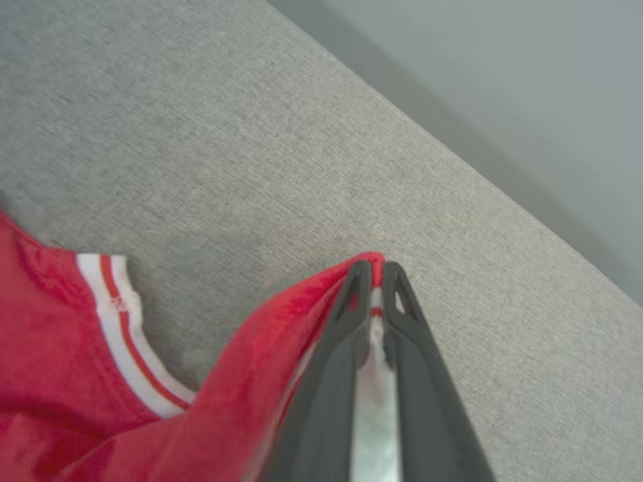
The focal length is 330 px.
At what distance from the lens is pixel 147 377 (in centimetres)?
13.1

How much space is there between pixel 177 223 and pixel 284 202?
1.79 inches

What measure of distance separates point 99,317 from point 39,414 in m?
0.036

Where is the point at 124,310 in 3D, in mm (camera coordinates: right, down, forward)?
(-74, 27, 134)

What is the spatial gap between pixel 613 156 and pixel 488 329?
22.6 cm

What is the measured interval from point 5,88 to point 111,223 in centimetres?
7.3

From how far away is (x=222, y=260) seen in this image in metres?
0.145

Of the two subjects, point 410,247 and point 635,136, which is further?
point 635,136

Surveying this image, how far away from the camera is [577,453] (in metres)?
0.167

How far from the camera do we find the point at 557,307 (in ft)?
0.602

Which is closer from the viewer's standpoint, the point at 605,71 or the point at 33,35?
the point at 33,35

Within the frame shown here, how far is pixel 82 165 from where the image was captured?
142 millimetres

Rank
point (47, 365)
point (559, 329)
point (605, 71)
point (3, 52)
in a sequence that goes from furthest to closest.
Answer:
point (605, 71) → point (559, 329) → point (3, 52) → point (47, 365)

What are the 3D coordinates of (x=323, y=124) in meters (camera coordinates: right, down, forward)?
(0.001, -0.062, 0.174)

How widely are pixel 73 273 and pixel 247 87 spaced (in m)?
0.111

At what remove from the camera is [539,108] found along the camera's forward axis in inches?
10.75

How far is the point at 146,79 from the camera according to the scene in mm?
159

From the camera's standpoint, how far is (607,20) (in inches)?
7.43

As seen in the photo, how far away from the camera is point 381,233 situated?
167mm

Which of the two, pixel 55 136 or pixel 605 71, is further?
pixel 605 71

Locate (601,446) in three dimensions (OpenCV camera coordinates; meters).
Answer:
(0.165, 0.123, 0.171)

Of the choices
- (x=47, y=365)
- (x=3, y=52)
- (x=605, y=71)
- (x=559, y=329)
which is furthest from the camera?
(x=605, y=71)

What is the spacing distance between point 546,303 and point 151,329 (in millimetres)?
206
